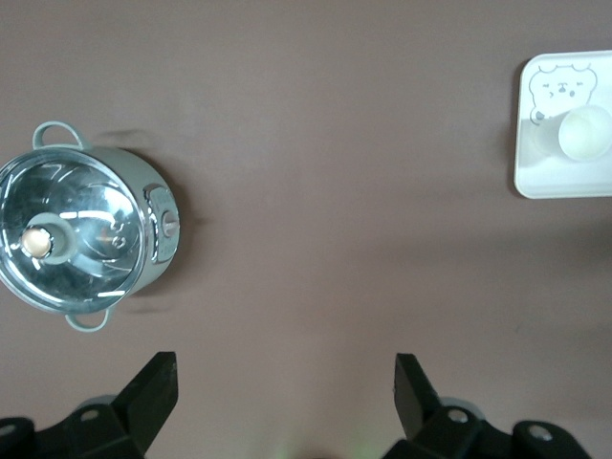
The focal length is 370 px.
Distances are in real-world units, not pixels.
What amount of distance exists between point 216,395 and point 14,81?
0.653 m

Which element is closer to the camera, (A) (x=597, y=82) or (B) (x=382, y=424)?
(A) (x=597, y=82)

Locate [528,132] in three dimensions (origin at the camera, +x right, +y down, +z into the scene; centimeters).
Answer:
(35.3, -16.3, 59.3)

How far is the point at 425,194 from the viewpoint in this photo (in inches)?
24.44

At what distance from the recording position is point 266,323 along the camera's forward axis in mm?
677

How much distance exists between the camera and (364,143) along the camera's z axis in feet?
2.002

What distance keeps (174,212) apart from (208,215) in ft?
0.234

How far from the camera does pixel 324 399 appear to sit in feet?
2.300

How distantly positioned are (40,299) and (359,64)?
607mm

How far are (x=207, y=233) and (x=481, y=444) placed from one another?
0.598 m

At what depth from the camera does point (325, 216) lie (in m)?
0.636

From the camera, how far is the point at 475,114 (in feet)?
1.948

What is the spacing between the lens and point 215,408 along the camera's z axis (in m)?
0.716

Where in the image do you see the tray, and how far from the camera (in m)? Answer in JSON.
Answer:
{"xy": [545, 181], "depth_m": 0.604}

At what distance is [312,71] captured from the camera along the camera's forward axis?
0.593 meters

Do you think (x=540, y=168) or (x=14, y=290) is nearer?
(x=14, y=290)

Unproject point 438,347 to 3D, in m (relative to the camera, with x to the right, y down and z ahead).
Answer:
(0.235, 0.207, 0.671)

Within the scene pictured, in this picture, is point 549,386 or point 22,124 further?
point 549,386
